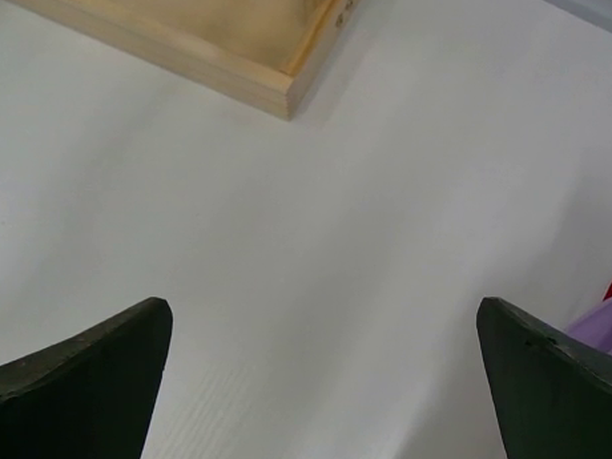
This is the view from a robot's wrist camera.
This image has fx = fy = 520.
> What distance is there between point column 67, row 145 and point column 534, row 221?
A. 43.6 cm
B. 72.9 cm
A.
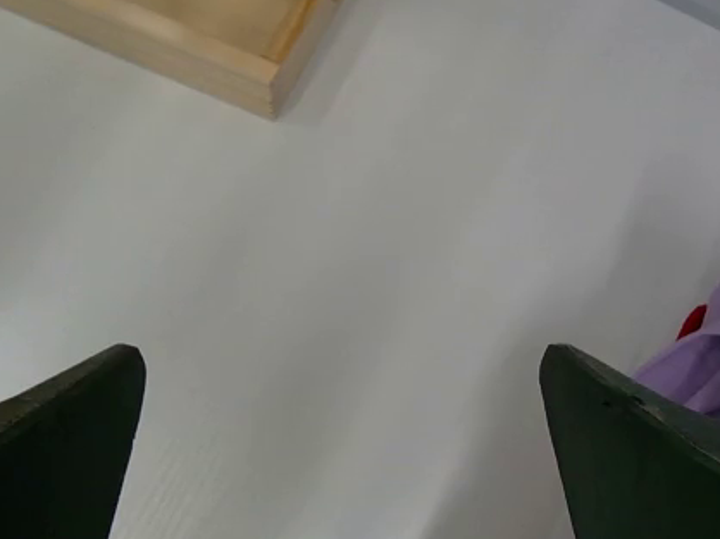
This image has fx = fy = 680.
> What distance is there between point column 42, row 152 and point column 615, row 302?
A. 90.1 cm
B. 41.9 cm
B.
